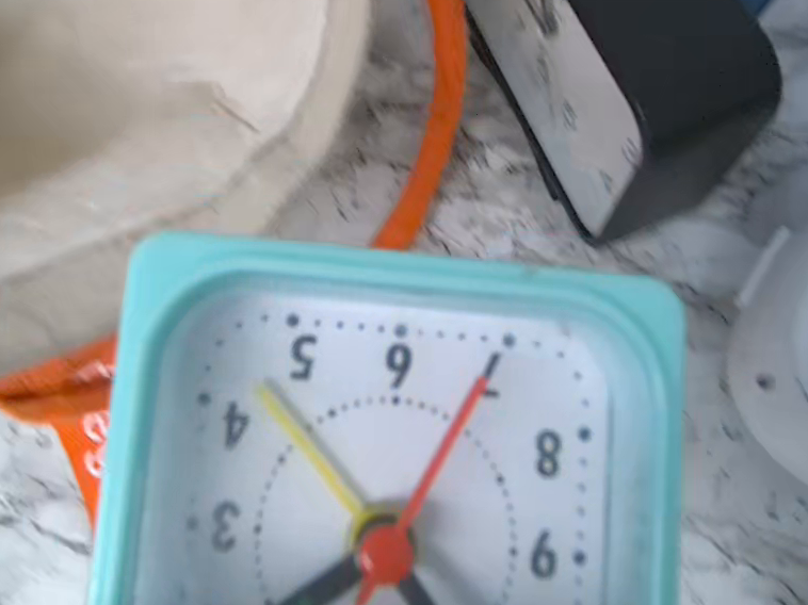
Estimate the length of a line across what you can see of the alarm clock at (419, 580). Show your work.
Real size ≈ 6.2 cm
Opposite edges: (94, 560), (677, 596)
Size in pixels = √((677 - 94)² + (596 - 560)²) = 584 px
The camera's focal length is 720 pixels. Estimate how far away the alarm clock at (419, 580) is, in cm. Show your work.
Depth = focal length · real size / size in pixels = 720 · 6.2 / 584 = 7.6 cm
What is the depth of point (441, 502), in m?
0.08
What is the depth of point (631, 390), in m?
0.08
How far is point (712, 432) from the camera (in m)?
0.27
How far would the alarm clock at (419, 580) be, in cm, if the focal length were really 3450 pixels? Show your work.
Depth = focal length · real size / size in pixels = 3450 · 6.2 / 584 = 36.6 cm
